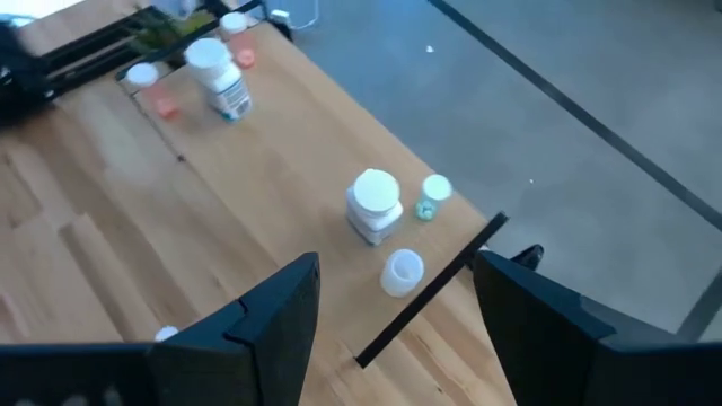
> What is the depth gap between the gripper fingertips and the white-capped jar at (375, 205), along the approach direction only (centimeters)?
19.0 centimeters.
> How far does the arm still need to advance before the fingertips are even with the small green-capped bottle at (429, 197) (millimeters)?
225 millimeters.
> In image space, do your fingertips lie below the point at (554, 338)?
No.
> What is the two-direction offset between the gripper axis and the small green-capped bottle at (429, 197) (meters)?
Right: 0.046 meters / down: 0.059 meters.
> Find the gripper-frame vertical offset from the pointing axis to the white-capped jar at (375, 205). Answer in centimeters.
Down: 5.3 centimeters.
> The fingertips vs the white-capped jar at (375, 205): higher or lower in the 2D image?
Lower.
